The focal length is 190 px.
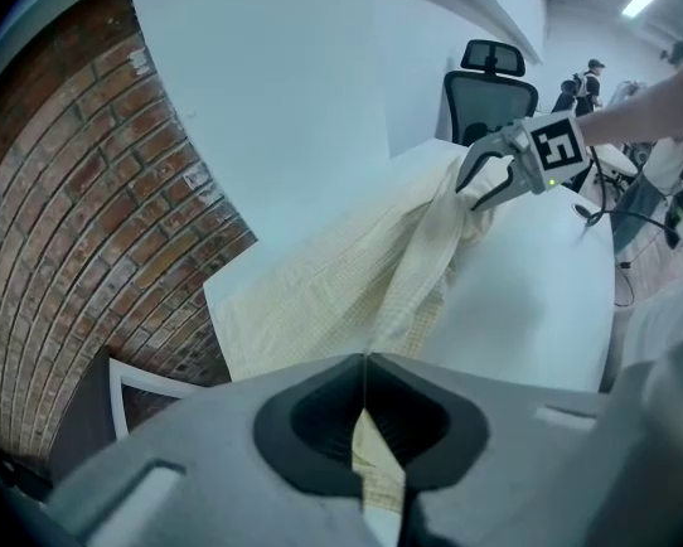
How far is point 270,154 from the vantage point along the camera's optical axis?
0.980 feet

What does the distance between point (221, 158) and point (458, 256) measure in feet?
1.354

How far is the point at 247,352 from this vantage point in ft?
0.821

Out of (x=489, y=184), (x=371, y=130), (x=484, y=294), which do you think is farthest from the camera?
(x=371, y=130)

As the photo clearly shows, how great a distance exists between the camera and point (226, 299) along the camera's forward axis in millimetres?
315

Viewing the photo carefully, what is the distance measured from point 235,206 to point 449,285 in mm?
385

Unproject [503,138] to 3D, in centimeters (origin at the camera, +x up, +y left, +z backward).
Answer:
(18.0, -21.1, -16.1)

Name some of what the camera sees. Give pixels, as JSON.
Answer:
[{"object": "office chair", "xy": [493, 77]}]

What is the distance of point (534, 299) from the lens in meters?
0.189

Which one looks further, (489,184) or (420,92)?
(420,92)

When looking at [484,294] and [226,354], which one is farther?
[226,354]

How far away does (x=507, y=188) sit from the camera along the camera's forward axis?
0.195m

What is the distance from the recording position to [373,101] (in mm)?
339

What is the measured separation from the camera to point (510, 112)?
22.16 inches

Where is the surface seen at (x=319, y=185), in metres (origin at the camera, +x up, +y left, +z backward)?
(0.198, 0.053, -0.404)

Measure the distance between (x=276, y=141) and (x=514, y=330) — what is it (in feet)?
1.559

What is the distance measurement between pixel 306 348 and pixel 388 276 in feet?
0.490

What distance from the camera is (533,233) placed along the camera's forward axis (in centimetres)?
23.7
